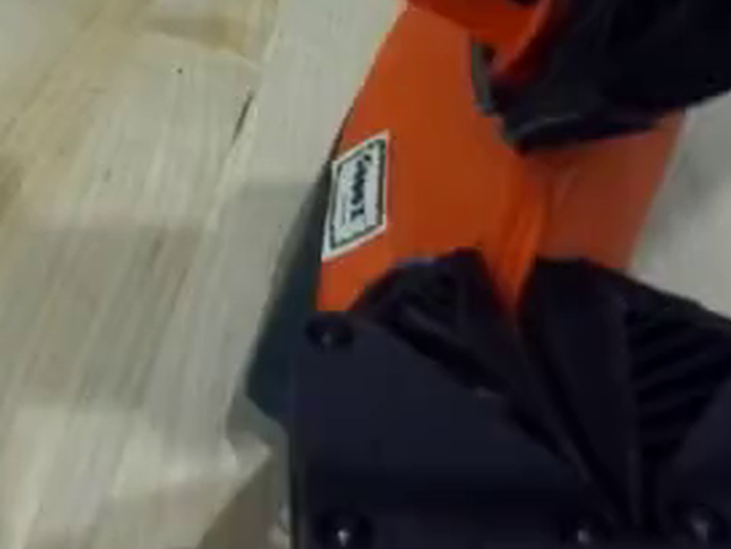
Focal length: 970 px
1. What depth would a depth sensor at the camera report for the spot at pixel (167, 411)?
0.251 m
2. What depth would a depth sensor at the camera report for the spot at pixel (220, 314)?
0.276 m
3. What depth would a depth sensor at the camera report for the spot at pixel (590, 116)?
0.164 m
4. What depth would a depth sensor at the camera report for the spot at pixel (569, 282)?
0.187 m
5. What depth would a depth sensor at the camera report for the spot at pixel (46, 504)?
0.226 m
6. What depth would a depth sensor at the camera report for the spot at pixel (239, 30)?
0.365 m
